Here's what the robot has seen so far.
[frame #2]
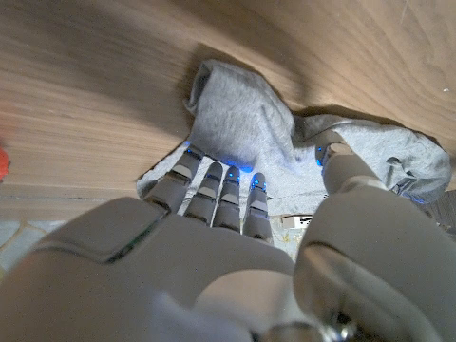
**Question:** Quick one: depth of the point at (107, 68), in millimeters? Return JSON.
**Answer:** {"estimate_mm": 119}

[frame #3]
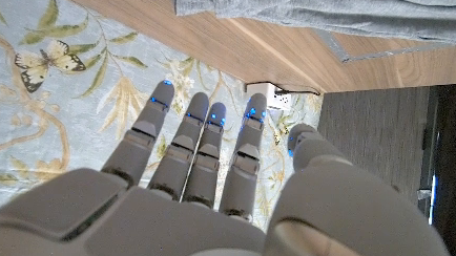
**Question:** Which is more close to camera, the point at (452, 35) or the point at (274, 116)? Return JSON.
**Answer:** {"estimate": "point at (452, 35)"}

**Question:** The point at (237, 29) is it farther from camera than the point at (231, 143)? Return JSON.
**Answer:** {"estimate": false}

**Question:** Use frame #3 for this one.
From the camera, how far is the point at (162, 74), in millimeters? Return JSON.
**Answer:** {"estimate_mm": 469}

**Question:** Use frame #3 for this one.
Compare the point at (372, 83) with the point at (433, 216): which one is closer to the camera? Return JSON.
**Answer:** {"estimate": "point at (372, 83)"}

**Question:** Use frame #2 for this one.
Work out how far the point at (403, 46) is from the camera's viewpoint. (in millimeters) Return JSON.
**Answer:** {"estimate_mm": 106}

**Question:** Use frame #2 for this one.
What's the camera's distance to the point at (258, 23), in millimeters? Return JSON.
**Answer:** {"estimate_mm": 96}

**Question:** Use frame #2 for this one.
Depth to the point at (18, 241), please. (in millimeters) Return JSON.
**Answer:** {"estimate_mm": 530}

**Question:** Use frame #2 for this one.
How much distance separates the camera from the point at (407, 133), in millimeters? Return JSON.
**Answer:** {"estimate_mm": 184}

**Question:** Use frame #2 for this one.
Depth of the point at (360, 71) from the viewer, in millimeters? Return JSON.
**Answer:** {"estimate_mm": 123}

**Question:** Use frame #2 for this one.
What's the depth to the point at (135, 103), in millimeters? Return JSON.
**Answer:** {"estimate_mm": 146}

